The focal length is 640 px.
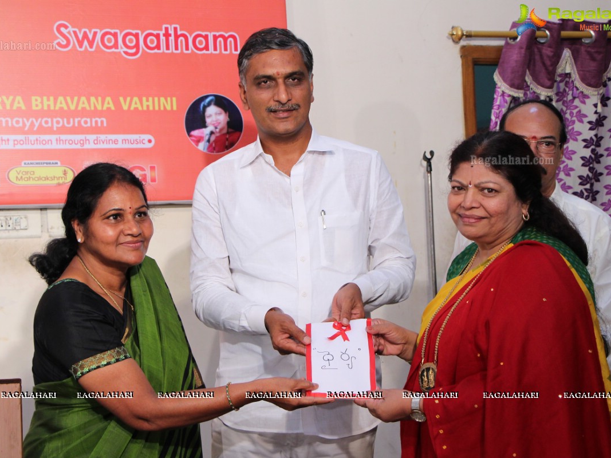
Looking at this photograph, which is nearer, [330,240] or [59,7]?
[330,240]

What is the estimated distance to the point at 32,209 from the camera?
3.12 m

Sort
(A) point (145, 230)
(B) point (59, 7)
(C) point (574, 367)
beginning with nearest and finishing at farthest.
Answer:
1. (C) point (574, 367)
2. (A) point (145, 230)
3. (B) point (59, 7)

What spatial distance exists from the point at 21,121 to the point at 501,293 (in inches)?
95.3

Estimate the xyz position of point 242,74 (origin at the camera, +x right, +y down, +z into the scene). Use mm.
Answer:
(-229, -562, 2316)

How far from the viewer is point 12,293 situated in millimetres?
3128

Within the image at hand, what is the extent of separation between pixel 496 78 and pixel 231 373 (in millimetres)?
2172

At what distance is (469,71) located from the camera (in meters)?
3.57

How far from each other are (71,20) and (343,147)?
1625 millimetres

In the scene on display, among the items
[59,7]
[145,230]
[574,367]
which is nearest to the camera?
[574,367]

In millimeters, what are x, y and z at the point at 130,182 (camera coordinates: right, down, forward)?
(-562, -148, 2038)

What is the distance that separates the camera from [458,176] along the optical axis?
1.96 m

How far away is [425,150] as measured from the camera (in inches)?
140

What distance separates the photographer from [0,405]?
5.53 ft

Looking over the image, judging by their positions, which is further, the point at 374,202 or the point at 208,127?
the point at 208,127

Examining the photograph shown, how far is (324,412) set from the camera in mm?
2133

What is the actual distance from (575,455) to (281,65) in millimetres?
1502

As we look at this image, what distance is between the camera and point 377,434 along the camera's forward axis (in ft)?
11.3

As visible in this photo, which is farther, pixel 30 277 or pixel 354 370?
pixel 30 277

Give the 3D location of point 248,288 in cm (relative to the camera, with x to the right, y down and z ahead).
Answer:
(-20, 21, 221)

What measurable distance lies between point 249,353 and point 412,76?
200cm

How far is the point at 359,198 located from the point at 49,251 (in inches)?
42.3

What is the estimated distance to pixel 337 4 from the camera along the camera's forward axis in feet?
11.2
